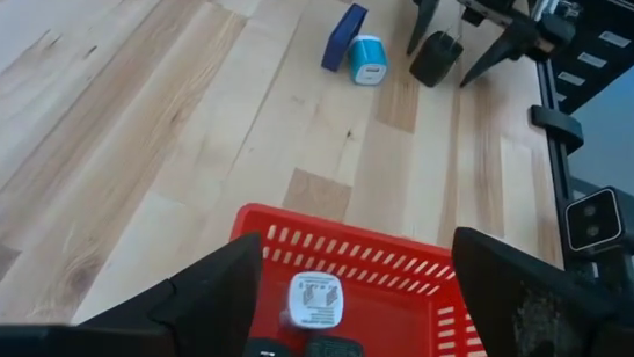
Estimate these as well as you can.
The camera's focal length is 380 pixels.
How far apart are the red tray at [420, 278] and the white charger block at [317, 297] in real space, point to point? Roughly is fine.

I'd say 7cm.

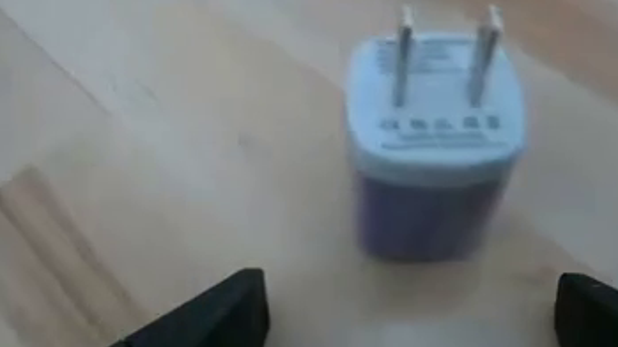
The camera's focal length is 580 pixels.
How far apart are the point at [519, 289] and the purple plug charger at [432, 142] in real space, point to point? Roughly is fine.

I'd say 4cm.

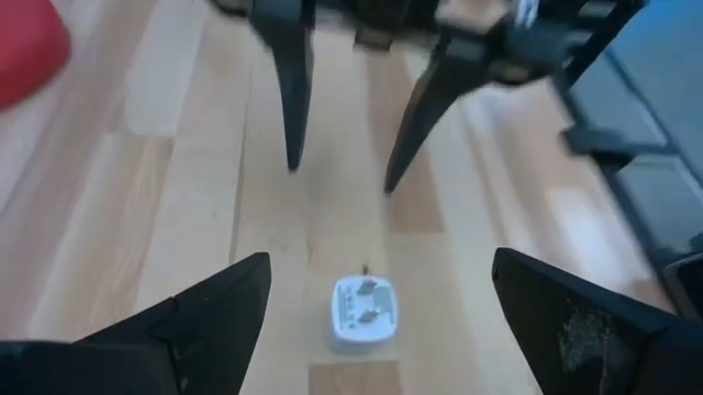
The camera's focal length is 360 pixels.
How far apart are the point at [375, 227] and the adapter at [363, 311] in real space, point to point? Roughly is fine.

I'd say 7cm.

